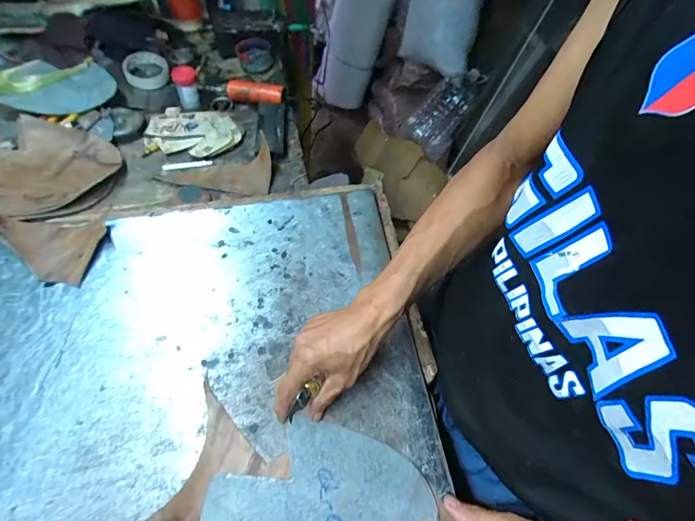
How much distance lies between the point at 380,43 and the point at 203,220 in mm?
1841

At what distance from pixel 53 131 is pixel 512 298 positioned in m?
0.735

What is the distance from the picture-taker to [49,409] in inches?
15.88

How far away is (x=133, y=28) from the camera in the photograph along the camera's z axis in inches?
32.59

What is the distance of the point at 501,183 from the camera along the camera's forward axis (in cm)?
38.3

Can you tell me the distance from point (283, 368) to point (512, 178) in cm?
32.7

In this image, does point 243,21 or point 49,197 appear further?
point 243,21

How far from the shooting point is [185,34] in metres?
0.915

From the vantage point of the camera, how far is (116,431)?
1.303 feet

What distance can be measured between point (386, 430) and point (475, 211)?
256 millimetres

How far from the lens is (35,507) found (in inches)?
13.97

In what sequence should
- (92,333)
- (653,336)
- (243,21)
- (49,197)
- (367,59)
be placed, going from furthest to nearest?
(367,59) > (243,21) > (49,197) > (92,333) > (653,336)

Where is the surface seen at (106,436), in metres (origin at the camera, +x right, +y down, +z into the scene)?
(-0.252, 0.184, 0.392)

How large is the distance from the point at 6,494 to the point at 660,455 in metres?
0.538

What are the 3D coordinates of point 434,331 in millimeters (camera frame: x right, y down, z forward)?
(110, 90, 479)

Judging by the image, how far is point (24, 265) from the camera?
491 millimetres

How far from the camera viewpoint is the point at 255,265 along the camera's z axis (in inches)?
20.33

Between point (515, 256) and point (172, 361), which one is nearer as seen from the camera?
point (515, 256)

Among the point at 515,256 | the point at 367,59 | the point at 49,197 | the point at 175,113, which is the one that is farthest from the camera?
the point at 367,59

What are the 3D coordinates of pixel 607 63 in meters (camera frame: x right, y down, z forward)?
(0.153, -0.116, 0.221)

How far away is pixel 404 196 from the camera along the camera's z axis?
1.660 meters

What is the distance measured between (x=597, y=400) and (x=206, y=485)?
0.351 m

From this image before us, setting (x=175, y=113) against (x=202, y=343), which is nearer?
(x=202, y=343)
